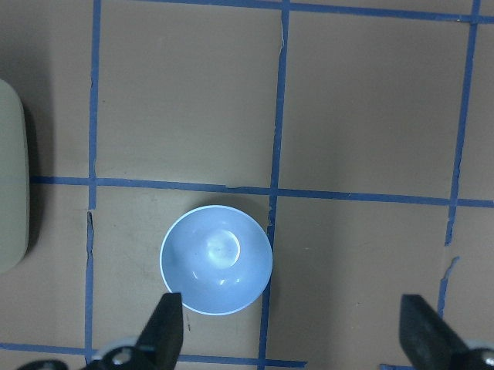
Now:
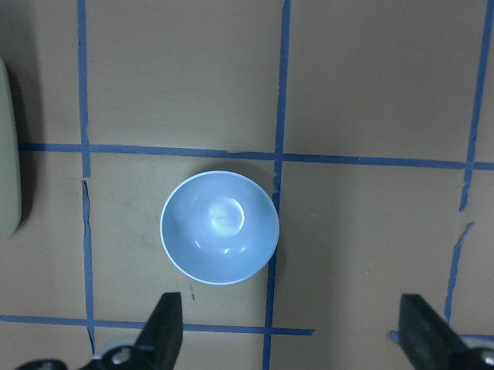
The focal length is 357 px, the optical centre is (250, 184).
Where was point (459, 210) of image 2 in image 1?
[445, 245]
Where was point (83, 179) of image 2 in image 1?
[89, 211]
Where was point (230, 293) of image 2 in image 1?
[225, 323]
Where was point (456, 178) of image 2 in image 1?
[441, 214]
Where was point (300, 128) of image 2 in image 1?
[294, 165]
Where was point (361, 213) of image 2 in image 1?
[352, 247]
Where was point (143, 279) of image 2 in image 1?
[142, 308]
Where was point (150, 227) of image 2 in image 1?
[150, 258]
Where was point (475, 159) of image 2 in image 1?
[458, 196]
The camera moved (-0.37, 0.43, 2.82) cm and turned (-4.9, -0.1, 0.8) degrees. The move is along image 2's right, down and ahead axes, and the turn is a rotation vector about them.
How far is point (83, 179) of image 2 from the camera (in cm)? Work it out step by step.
Match in image 1: (89, 211)
Lens distortion: small
Corrected for the turn = (89, 211) rotated by (4.9, 0.1, -0.8) degrees = (90, 183)
Parallax in x = 90 − 83 = 7 px, too small to triangulate
Estimated depth ≈ 46.6 cm
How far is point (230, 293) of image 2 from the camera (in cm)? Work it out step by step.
Match in image 1: (225, 323)
Lens distortion: small
Corrected for the turn = (225, 323) rotated by (4.9, 0.1, -0.8) degrees = (228, 289)
Parallax in y = 289 − 293 = -4 px, too small to triangulate
Estimated depth ≈ 49.3 cm
